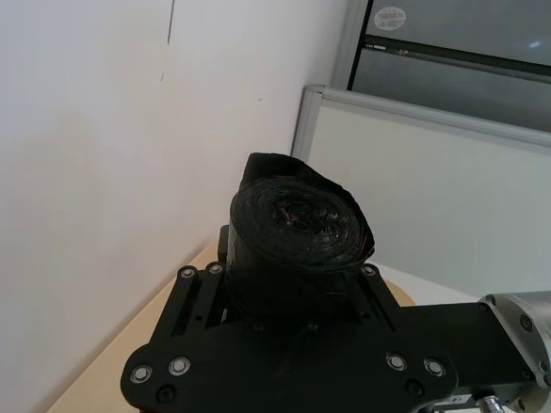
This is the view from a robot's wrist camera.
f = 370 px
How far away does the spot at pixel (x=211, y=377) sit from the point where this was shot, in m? 0.106 m
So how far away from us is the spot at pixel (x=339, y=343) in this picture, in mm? 119 mm
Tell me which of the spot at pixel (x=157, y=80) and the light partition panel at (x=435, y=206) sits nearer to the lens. the spot at pixel (x=157, y=80)
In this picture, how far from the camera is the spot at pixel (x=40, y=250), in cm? 21.0 cm
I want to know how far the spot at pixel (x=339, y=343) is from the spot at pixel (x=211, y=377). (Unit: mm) 41 mm
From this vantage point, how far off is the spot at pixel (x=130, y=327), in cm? 32.7 cm
